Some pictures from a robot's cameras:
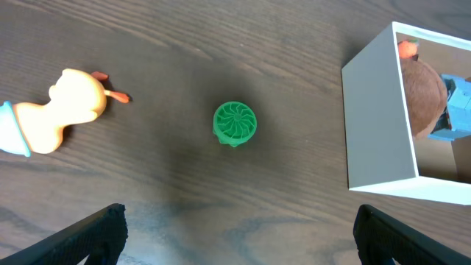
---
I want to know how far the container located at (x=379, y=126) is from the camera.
Approximately 270 millimeters.
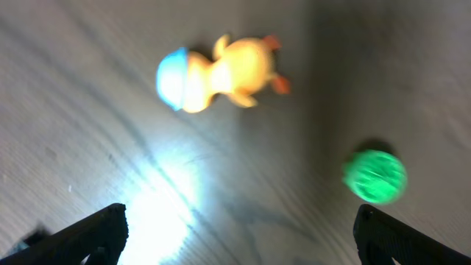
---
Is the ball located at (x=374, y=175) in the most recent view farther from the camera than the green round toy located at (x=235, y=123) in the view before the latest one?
No.
